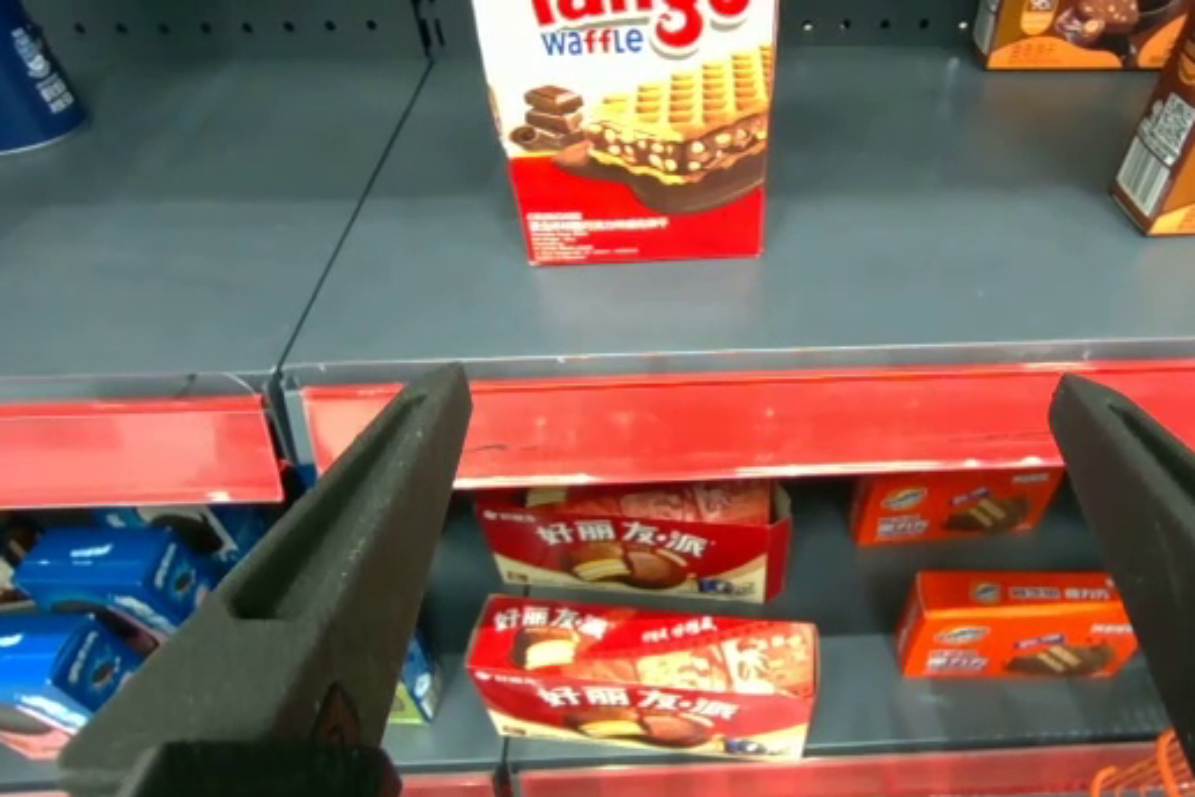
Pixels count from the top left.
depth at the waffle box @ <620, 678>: 19 in.
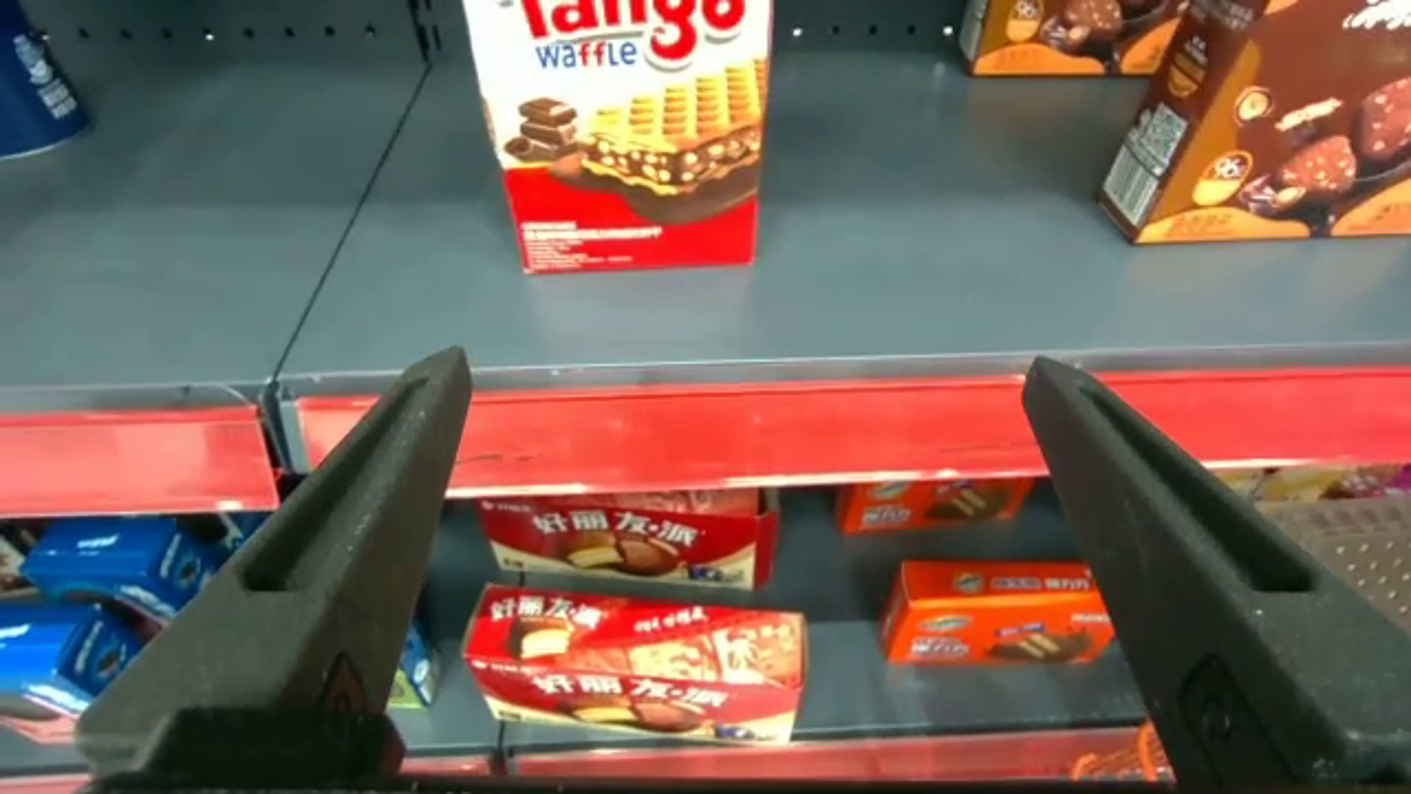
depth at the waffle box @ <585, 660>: 19 in.
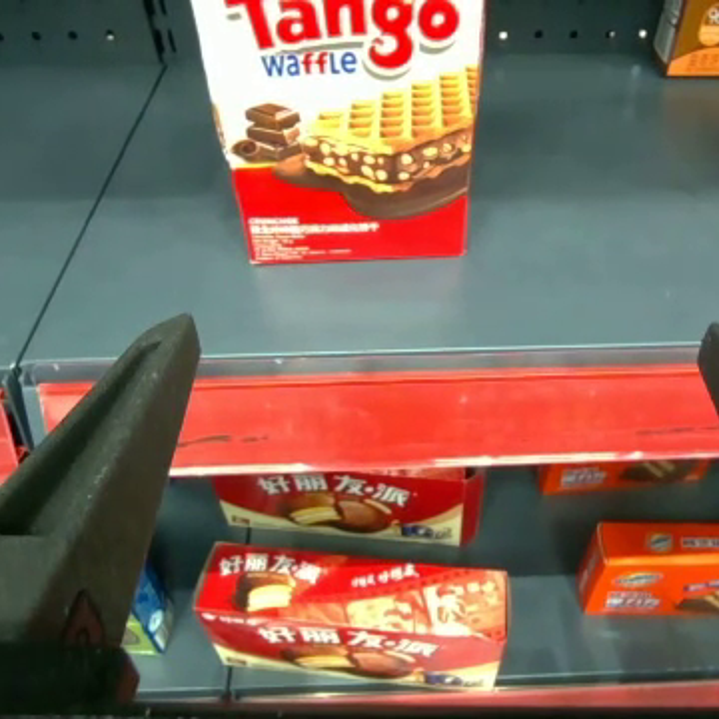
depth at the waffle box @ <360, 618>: 18 in.
